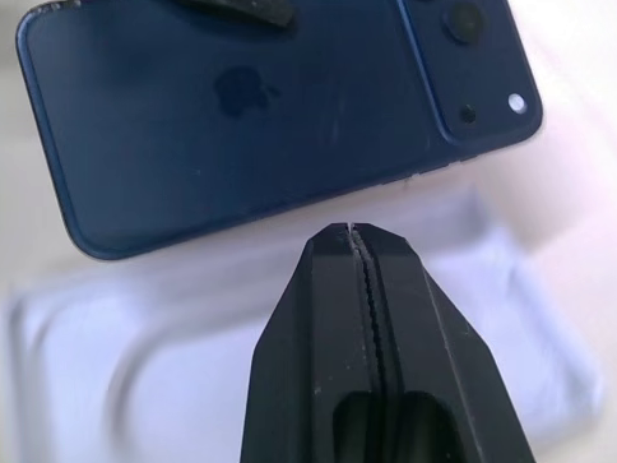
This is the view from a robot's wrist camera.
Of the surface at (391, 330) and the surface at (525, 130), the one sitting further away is the surface at (525, 130).
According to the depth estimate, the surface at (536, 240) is 21.3 centimetres from the camera.
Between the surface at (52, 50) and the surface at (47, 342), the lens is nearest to the surface at (52, 50).
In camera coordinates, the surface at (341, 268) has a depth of 7.4 centimetres.
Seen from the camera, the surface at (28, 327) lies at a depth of 16.1 centimetres.
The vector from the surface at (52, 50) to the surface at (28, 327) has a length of 8.7 centimetres.
